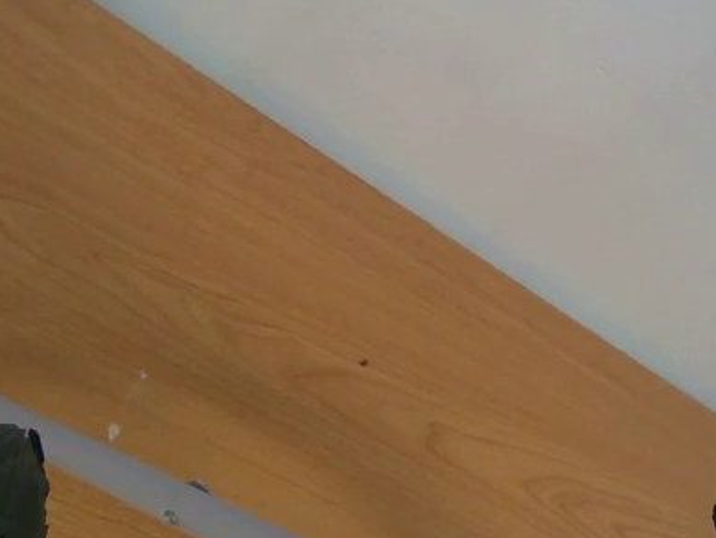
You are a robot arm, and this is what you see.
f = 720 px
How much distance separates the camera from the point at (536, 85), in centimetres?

Somewhere near 52.8 centimetres.

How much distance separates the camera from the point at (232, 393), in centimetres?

Somewhere near 41.5 centimetres.

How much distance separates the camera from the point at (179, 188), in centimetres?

Somewhere near 46.8 centimetres.

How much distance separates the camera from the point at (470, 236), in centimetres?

Somewhere near 64.7 centimetres.

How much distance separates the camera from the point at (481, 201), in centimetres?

Somewhere near 61.7 centimetres.

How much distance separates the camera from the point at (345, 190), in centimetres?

Somewhere near 57.5 centimetres.

